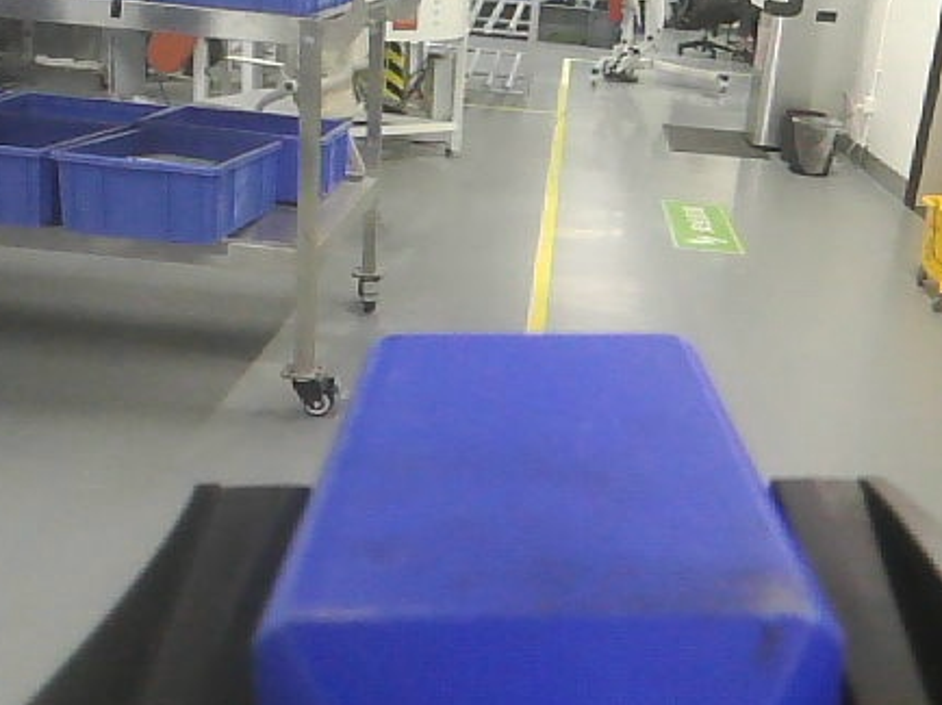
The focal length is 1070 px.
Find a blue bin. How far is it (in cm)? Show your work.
Pixel: (548, 606)
Edges: (281, 577), (812, 577)
Apparent span = 812 - 281 = 531 px
True span ~ 4.0 cm
Depth = focal length * true span / apparent span = 1070 * 4.0 / 531 = 8.1 cm
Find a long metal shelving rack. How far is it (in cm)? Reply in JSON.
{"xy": [287, 237], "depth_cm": 236.2}
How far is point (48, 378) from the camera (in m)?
2.404
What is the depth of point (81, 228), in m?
2.259
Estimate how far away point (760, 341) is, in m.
3.064
